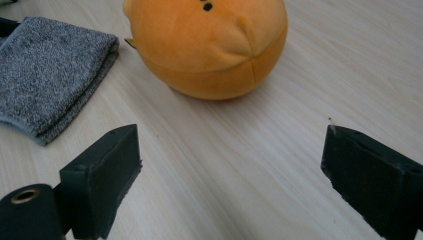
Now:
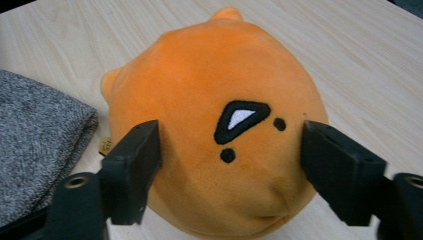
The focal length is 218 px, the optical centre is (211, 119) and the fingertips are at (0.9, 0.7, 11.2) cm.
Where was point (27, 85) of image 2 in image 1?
[63, 25]
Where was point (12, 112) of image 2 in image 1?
[52, 45]
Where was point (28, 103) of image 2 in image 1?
[65, 37]
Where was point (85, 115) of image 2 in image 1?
[110, 39]
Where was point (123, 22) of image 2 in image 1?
out of view
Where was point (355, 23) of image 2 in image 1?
out of view
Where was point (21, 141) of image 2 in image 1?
[62, 61]
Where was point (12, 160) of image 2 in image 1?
[57, 72]
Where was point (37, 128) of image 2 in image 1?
[73, 53]
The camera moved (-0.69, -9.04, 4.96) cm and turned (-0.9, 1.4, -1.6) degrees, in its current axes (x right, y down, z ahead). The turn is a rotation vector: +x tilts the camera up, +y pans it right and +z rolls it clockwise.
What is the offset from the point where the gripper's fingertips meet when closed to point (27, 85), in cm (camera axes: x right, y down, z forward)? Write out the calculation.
In image 1: (63, 25)
Lens distortion: small
Without the rotation = (63, 25) rotated by (0.9, -1.4, 1.6) degrees = (57, 15)
Disparity in y = 15 - 85 = -70 px
Pixels from centre = 15 - 119 = -104 px
Depth = (focal length * move down - pixels from centre * move ahead) / disparity = (218 * (-9.04) - (-104) * 4.96) / (-70) = (-1970.72 - (-515.84)) / (-70) = -1454.88 / (-70) = 20.8 cm
Right of the camera ~ -17.8 cm
Down from the camera ~ -3.3 cm
Offset = (right, down, depth) - fingertips = (-17.8, -3.3, 20.8) - (0.9, 0.7, 11.2) = (-18.7, -4.0, 9.6) cm
If I closed now, would that point be between the fingertips? no
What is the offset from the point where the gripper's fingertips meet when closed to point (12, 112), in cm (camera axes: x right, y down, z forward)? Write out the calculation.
In image 1: (52, 45)
Lens distortion: small
Without the rotation = (52, 45) rotated by (0.9, -1.4, 1.6) degrees = (45, 35)
Disparity in y = 35 - 112 = -77 px
Pixels from centre = 35 - 119 = -84 px
Depth = (focal length * move down - pixels from centre * move ahead) / disparity = (218 * (-9.04) - (-84) * 4.96) / (-77) = (-1970.72 - (-416.64)) / (-77) = -1554.08 / (-77) = 20.2 cm
Right of the camera ~ -18.6 cm
Down from the camera ~ -0.7 cm
Offset = (right, down, depth) - fingertips = (-18.6, -0.7, 20.2) - (0.9, 0.7, 11.2) = (-19.5, -1.4, 9.0) cm
If I closed now, would that point be between the fingertips? no
